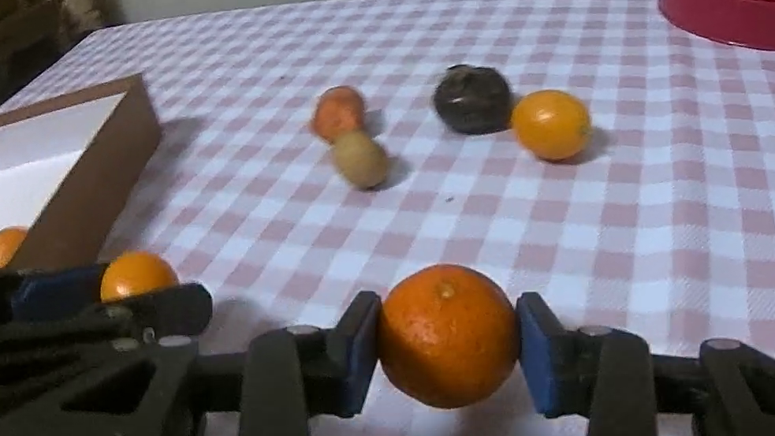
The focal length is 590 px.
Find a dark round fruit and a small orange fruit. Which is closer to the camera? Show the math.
Dark round fruit: at (474, 95), depth ≈ 29.3 cm
Small orange fruit: at (137, 273), depth ≈ 18.1 cm
Comparison: 18.1 < 29.3
Closer to the camera: small orange fruit
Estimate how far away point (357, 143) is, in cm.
26.7
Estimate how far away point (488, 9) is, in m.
0.454
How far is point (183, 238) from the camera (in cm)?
26.5
